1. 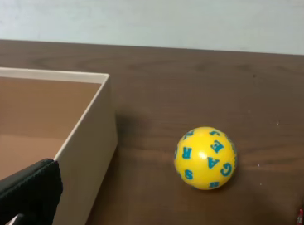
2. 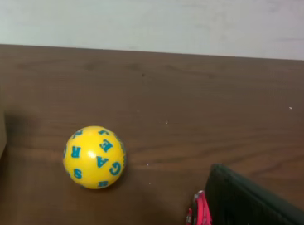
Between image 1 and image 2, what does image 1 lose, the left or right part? right
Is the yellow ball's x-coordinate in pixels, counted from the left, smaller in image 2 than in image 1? yes
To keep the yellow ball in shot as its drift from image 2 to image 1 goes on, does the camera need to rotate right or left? right
